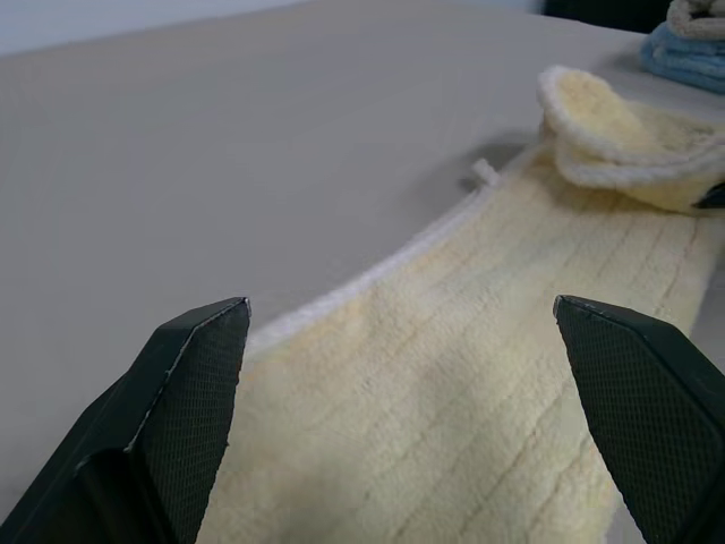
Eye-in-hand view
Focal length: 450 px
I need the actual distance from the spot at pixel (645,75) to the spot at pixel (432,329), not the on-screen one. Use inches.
~16.6 in.

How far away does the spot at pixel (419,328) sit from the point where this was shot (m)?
~0.168 m.

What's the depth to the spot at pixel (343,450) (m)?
~0.133 m.

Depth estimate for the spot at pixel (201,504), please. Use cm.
~7.5 cm.

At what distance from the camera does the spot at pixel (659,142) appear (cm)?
~27.0 cm.

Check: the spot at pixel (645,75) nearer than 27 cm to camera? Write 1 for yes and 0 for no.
0

